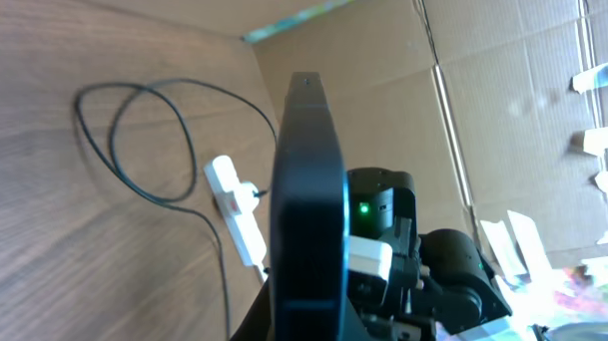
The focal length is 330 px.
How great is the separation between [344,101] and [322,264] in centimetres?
84.0

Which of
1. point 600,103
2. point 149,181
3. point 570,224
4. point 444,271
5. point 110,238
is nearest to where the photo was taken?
point 444,271

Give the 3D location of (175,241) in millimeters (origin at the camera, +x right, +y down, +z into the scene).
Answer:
(-182, 101, 460)

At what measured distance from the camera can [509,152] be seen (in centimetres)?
79.3

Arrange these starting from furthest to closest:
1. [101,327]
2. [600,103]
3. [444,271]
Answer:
[600,103], [101,327], [444,271]

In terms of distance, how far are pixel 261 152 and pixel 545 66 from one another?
683 millimetres

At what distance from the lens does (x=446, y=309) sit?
0.258m

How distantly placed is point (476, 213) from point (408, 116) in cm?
32.0

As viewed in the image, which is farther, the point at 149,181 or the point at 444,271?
the point at 149,181

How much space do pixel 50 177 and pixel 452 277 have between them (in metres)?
0.390

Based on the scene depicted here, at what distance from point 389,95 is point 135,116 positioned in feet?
1.977

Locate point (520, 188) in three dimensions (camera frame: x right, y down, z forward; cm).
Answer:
(55.0, 4.7, 81.0)

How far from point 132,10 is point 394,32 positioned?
0.572m

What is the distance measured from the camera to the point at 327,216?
5.3cm

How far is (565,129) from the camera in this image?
0.749 m

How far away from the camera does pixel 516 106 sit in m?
0.761

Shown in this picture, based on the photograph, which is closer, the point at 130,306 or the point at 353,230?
the point at 353,230

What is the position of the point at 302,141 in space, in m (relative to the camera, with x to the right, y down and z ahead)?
(0.000, -0.006, 0.066)

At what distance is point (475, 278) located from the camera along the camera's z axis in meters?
0.253

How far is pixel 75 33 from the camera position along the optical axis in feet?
1.296

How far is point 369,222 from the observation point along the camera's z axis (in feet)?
0.859

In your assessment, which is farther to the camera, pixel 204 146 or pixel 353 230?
pixel 204 146

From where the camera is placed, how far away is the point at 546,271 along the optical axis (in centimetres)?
85.3
